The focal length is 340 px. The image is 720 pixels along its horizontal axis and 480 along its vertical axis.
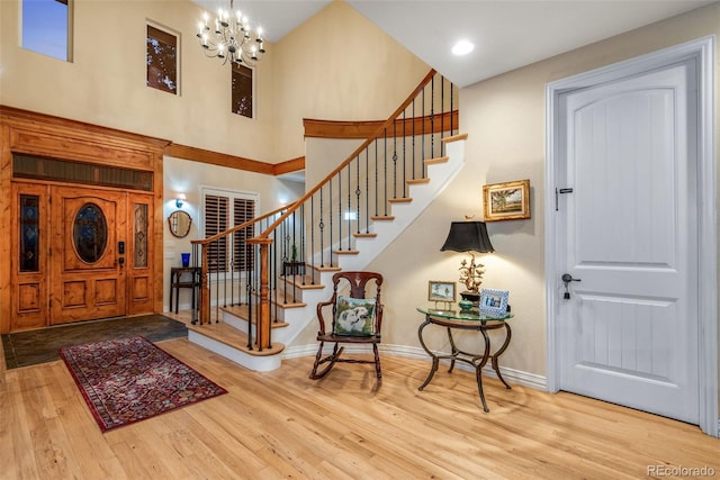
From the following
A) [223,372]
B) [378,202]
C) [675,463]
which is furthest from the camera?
[378,202]

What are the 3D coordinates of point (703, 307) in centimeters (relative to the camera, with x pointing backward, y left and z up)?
(-221, -226, -44)

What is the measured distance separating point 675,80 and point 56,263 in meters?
7.41

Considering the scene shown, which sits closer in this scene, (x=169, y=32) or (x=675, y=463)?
(x=675, y=463)

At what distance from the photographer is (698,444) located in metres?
2.06

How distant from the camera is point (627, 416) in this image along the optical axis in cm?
240

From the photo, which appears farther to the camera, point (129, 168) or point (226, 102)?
point (226, 102)

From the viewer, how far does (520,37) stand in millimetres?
2555

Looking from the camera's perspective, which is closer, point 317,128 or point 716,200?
point 716,200

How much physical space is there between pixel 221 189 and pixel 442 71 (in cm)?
518

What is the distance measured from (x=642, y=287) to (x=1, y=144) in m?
7.40

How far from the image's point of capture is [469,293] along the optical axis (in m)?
2.97

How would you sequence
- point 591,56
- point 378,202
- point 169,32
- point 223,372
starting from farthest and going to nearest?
point 169,32, point 378,202, point 223,372, point 591,56

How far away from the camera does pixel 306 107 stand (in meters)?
7.16

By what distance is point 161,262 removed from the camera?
599cm

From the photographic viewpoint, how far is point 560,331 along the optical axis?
111 inches

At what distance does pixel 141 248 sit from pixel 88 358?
266 cm

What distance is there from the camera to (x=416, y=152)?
4637 millimetres

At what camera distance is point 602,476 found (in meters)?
1.78

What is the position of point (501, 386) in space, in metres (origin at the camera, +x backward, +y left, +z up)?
(-2.92, -1.23, -1.27)

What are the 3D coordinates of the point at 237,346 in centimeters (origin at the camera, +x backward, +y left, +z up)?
(-348, 127, -111)

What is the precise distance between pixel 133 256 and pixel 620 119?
677cm

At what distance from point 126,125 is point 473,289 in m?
6.14
